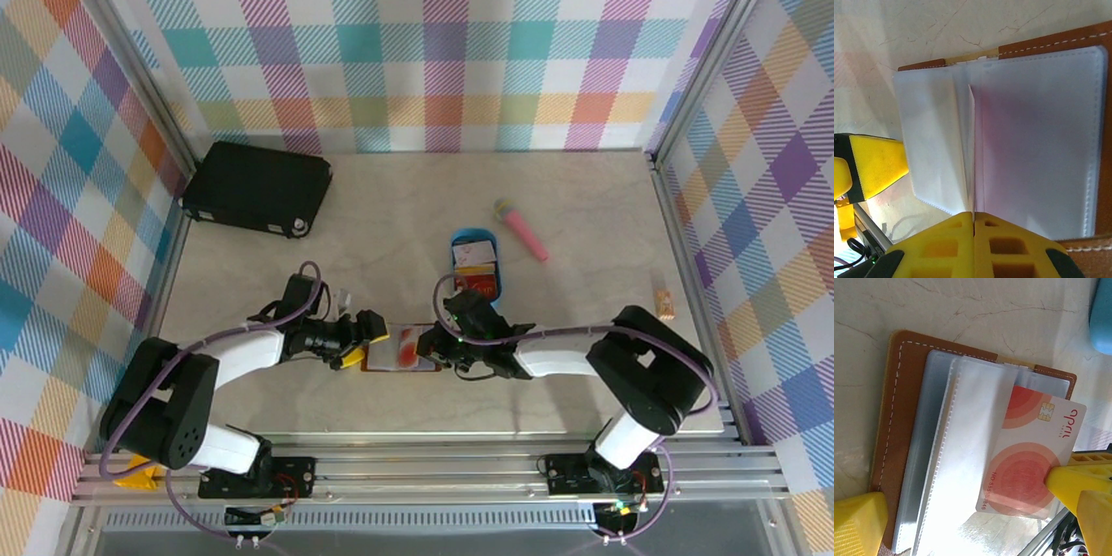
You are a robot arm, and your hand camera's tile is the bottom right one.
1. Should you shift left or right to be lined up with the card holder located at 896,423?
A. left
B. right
A
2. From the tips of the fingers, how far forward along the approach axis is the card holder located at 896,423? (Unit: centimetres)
0.7 centimetres
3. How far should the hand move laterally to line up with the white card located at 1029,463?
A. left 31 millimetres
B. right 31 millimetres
B
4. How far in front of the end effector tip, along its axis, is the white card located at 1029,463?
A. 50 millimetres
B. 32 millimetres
A
